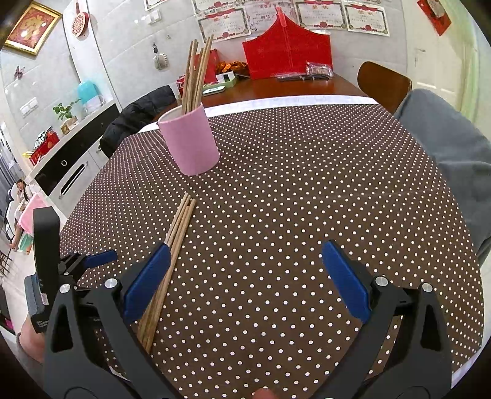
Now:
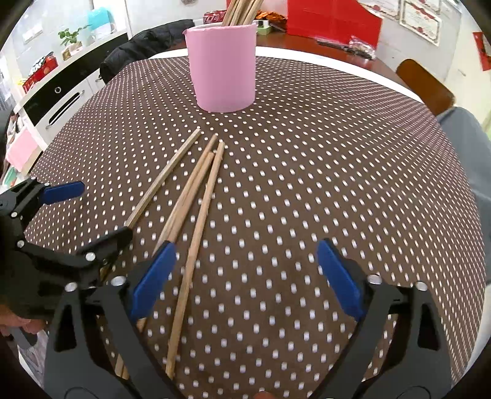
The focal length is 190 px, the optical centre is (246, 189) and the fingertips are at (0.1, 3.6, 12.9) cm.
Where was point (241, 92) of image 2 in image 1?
[207, 157]
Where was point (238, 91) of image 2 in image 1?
[203, 157]
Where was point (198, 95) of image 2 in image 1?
[178, 165]
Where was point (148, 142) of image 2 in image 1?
[153, 209]
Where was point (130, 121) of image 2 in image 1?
[136, 191]
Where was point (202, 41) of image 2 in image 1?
[170, 129]
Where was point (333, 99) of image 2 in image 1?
[293, 137]
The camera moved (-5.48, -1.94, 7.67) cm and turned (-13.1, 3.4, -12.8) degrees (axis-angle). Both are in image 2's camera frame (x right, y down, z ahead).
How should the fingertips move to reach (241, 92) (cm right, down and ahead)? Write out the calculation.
Same point in image 1: (207, 157)
Lens distortion: small
Without the rotation = (207, 157) rotated by (13.1, -3.4, 12.8) degrees = (206, 99)
Disparity in x = 206 - 241 = -35 px
Pixels from centre = 206 - 246 = -40 px
Depth = (focal length * move right - pixels from centre * move ahead) / disparity = (190 * (-5.48) - (-40) * 7.67) / (-35) = (-1041.2 - (-306.8)) / (-35) = -734.4 / (-35) = 21.0 cm
Right of the camera: about -0.6 cm
Down from the camera: about -11.8 cm
From the fingertips = (right, down, depth) - fingertips = (-0.6, -11.8, 21.0) - (0.1, 3.6, 12.9) = (-0.7, -15.4, 8.1) cm
If I closed now, would that point be between the fingertips? no
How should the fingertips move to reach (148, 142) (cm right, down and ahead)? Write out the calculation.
Same point in image 1: (153, 209)
Lens distortion: too large to triangulate
Depth by eye: about 19.6 cm
Right of the camera: about -11.5 cm
Down from the camera: about -5.4 cm
From the fingertips = (right, down, depth) - fingertips = (-11.5, -5.4, 19.6) - (0.1, 3.6, 12.9) = (-11.6, -9.0, 6.7) cm
If I closed now, would that point be between the fingertips? no
